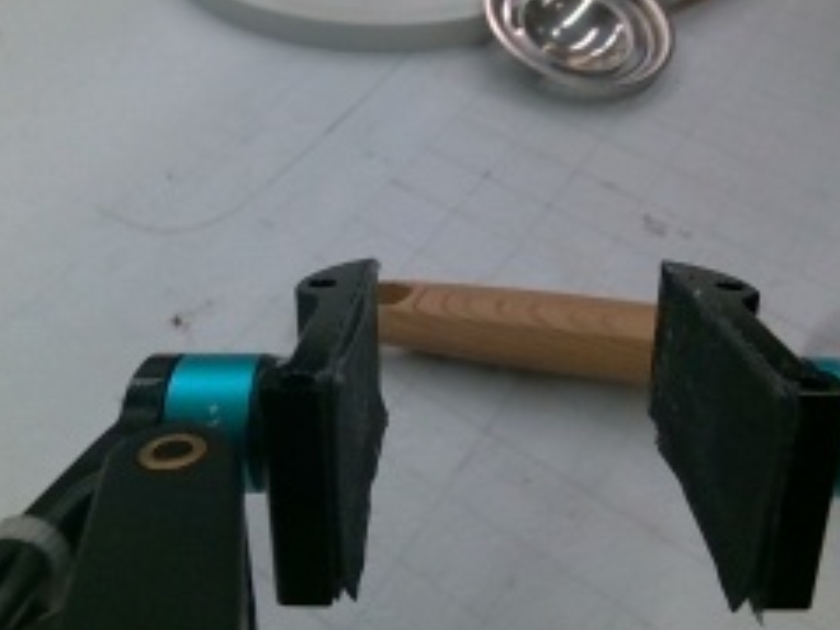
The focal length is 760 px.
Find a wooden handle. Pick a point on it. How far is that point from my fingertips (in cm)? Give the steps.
Where the fingertips would meet: pixel (509, 336), depth ≈ 11.4 cm
Wooden handle: pixel (523, 330), depth ≈ 19.1 cm
Ahead = object depth - fingertip depth = 19.1 - 11.4 = 7.7 cm
Right of the fingertips ≈ 1.0 cm
Down from the fingertips ≈ 0.4 cm
Total distance = sqrt(ahead^2 + right^2 + down^2) = sqrt(7.7^2 + 1.0^2 + 0.4^2) = 7.8 cm
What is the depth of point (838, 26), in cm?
31.1
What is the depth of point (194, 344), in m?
0.208
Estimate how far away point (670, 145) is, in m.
0.263
